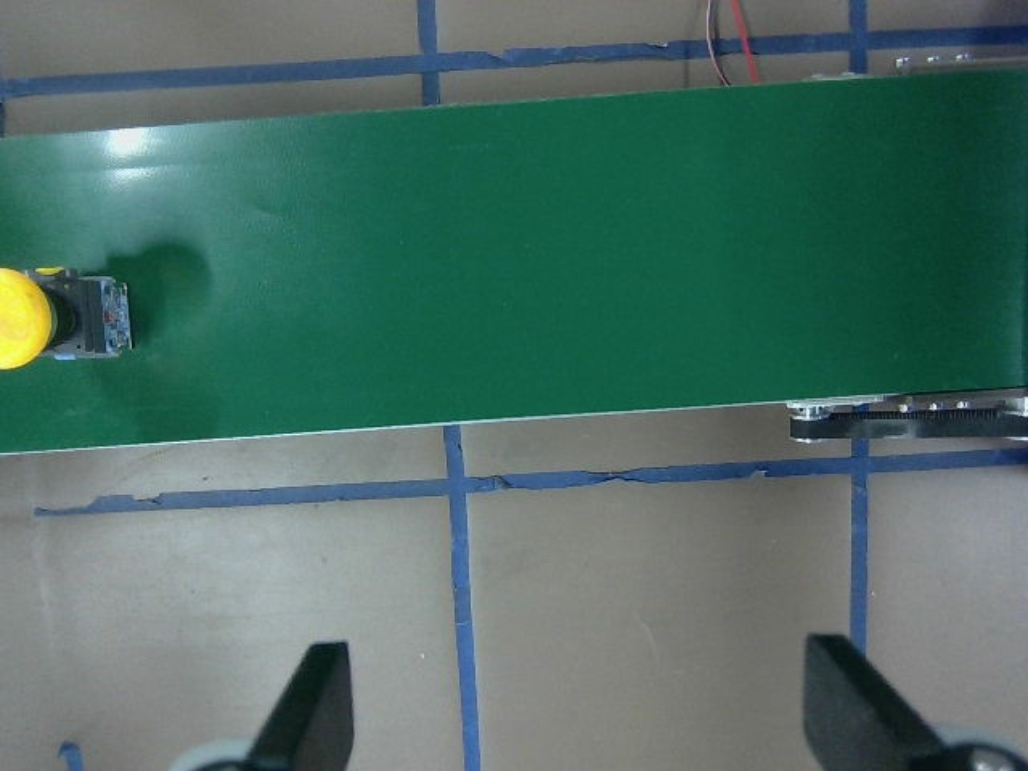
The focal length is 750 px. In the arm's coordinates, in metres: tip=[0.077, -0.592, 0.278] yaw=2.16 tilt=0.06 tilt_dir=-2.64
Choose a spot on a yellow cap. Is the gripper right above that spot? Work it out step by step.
Yellow cap: pixel (26, 317)
Where the gripper would land: (537, 458)
Offset right in the picture ≈ -0.208 m
Offset up in the picture ≈ 0.083 m
Picture right, in the arm's axes = (cos(yaw), sin(yaw)) = (cos(2.16), sin(2.16)) = (-0.556, 0.831)
Picture up, in the arm's axes = (-sin(yaw), cos(yaw)) = (-0.831, -0.556)
Move = offset right × picture right + offset up × picture up = -0.208 × (-0.556, 0.831) + 0.083 × (-0.831, -0.556) = (0.047, -0.219) m
New position = tip + move = (0.077, -0.592) + (0.047, -0.219) = (0.124, -0.811) m
Distance to move = √(0.047² + (-0.219)²) = 0.224 m
Lined up (within 0.02 m)? 0.224 ≥ 0.02, so no
